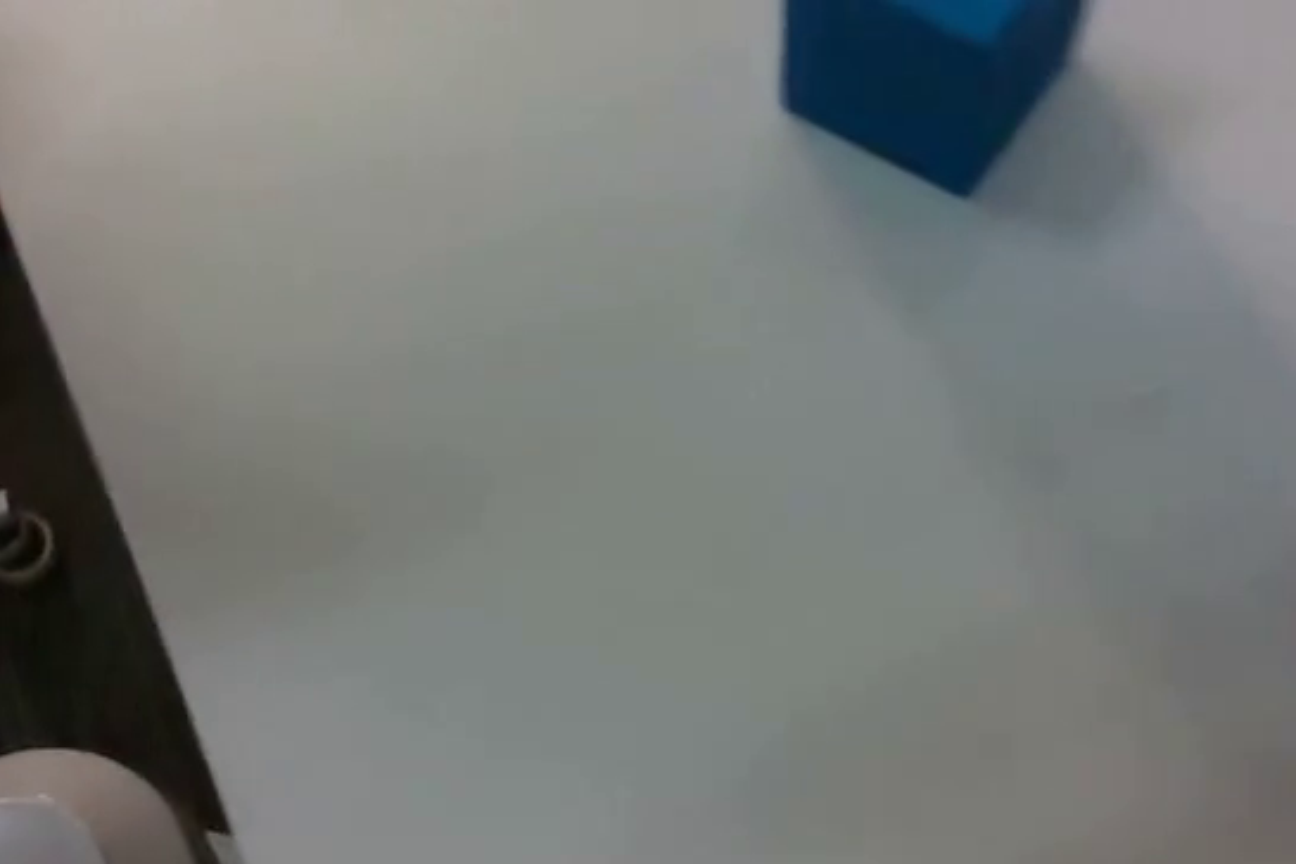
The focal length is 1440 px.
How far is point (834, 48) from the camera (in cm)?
30.9
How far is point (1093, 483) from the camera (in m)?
0.307
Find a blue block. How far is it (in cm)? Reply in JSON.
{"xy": [926, 84], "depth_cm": 30.4}
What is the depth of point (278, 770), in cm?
30.2
